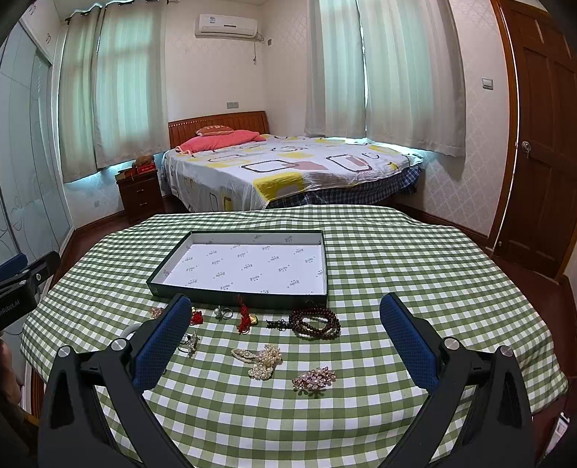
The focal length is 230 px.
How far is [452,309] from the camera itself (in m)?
0.308

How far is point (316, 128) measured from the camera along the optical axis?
220.8cm

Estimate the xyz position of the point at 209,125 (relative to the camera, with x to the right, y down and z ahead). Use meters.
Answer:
(-0.974, -1.344, 2.480)

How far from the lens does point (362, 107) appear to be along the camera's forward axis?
1.748m

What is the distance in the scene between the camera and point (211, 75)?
2.271m

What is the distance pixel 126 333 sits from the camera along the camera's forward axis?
0.285 metres

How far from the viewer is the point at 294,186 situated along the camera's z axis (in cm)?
88.3

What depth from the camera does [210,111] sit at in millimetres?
2478

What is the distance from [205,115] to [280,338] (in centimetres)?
288.7

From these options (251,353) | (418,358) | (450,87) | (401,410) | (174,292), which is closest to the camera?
(418,358)

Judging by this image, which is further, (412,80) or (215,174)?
(412,80)

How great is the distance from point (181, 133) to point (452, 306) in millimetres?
2827

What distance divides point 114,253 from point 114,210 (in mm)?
2207

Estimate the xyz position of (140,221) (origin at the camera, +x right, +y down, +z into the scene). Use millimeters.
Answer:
(-1563, -124, 2052)

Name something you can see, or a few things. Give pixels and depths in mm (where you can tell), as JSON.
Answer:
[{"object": "wooden door", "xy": [542, 142]}, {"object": "dark green tray", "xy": [234, 295], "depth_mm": 347}, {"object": "pink brooch", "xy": [314, 378], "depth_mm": 234}, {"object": "pearl clip", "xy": [262, 360], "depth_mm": 258}, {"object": "red charm", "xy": [244, 318], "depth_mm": 328}, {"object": "green checked tablecloth", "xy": [416, 260], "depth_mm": 447}]

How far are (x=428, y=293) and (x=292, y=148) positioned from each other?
1.511 meters

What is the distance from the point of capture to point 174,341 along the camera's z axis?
0.084 m

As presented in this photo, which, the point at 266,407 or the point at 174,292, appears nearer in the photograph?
the point at 266,407
